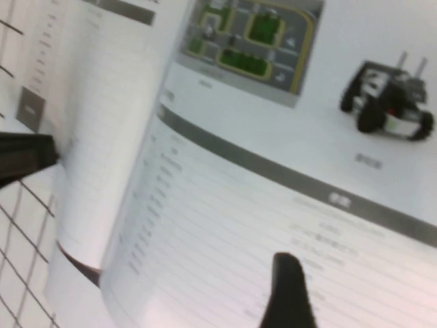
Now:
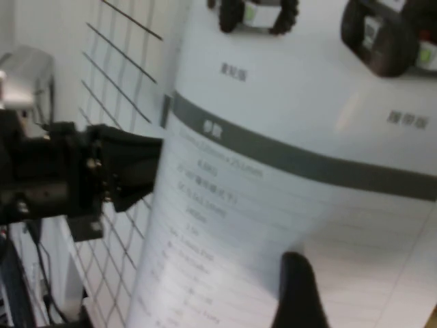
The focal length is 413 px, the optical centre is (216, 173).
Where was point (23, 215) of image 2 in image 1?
out of view
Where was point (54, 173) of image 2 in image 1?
out of view
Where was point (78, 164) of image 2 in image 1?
out of view
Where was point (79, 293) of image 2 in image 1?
out of view
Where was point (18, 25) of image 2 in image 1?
out of view
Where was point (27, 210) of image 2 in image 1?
out of view
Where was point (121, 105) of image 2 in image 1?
out of view
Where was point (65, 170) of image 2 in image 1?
out of view
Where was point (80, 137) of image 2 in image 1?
out of view
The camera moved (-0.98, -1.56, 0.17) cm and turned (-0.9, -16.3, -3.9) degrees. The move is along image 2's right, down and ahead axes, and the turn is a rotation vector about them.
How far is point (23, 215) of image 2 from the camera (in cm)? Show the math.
Same point in image 1: out of view, so can't triangulate
Depth ≈ 30.4 cm
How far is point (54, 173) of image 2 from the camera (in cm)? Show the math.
Same point in image 1: out of view, so can't triangulate
Depth ≈ 30.1 cm
